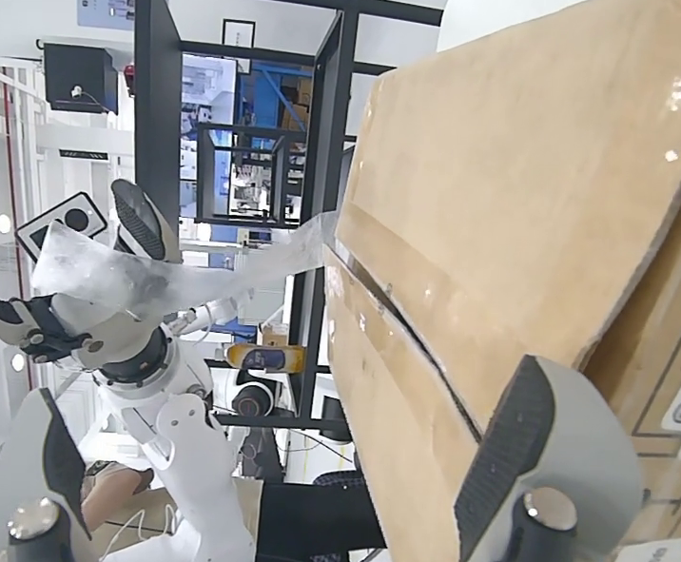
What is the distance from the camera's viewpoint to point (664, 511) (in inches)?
5.08

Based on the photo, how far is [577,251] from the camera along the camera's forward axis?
0.348 ft

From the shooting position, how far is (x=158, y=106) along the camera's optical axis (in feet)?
2.713

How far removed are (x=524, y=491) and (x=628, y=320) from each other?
0.193 feet

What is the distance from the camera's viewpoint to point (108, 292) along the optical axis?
29.7 cm

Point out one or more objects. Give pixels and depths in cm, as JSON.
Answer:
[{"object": "box", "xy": [543, 154], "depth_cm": 12.4}]

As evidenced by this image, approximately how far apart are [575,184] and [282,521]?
906 mm

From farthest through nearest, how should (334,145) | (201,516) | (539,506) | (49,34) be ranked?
(49,34)
(334,145)
(201,516)
(539,506)

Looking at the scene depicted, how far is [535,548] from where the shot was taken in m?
0.062

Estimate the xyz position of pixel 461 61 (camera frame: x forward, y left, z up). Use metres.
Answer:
(0.178, -0.043, 0.078)

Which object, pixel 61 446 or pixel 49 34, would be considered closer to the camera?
pixel 61 446

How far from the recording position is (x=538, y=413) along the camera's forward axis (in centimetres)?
8.0

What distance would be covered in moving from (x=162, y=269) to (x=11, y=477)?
9.59 inches

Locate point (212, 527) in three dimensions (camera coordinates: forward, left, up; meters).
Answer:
(0.507, 0.155, -0.300)

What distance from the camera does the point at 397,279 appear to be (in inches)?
7.94

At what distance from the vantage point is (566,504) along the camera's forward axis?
0.218 ft

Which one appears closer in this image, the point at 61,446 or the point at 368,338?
the point at 61,446
